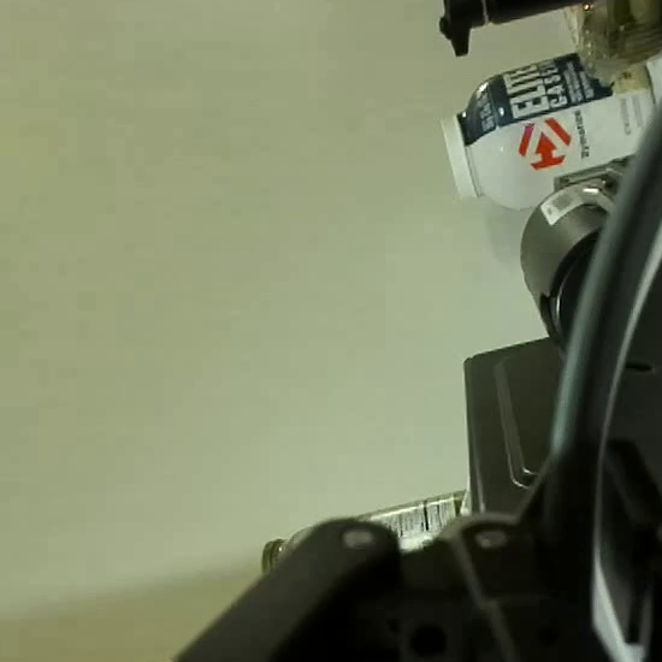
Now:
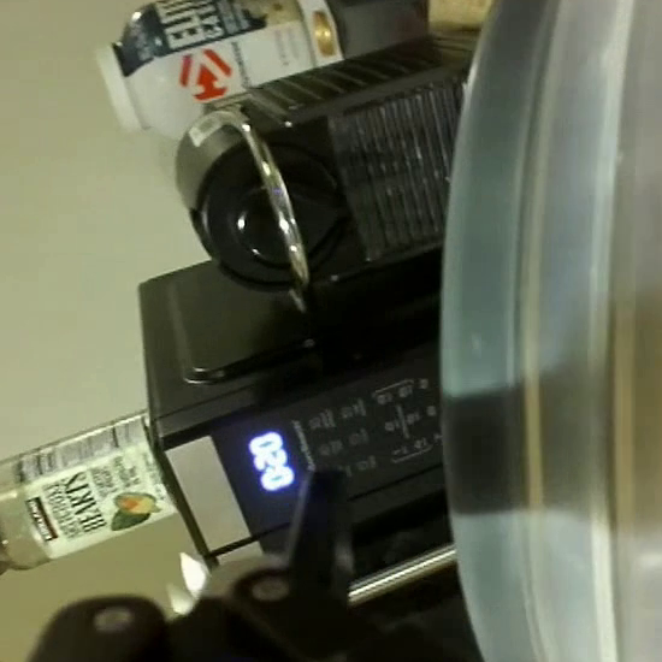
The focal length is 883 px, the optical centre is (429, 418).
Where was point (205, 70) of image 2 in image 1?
[544, 139]
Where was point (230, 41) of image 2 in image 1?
[573, 110]
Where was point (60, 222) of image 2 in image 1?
[390, 284]
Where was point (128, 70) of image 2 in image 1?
[470, 140]
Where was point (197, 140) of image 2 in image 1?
[552, 217]
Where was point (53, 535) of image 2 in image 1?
hidden
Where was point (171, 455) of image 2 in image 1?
hidden
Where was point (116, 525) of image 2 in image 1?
hidden
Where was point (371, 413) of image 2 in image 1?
out of view
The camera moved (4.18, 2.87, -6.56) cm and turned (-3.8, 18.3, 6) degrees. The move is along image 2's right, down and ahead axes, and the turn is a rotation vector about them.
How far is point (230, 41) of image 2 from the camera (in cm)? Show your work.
Match in image 1: (573, 110)
Lens distortion: small
Without the rotation = (573, 110) rotated by (3.8, -18.3, -6) degrees = (252, 42)
Parallax in x = 252 - 230 = 22 px
Pixels from centre = 252 - 429 = -177 px
Depth = (focal length * move right - pixels from centre * move ahead) / parallax = (883 * 4.18 - (-177) * (-6.56)) / 22 = (3690.94 - 1161.12) / 22 = 2529.82 / 22 = 115.0 cm
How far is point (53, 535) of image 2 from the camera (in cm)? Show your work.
Match in image 1: hidden, so can't triangulate
Depth: about 67.6 cm
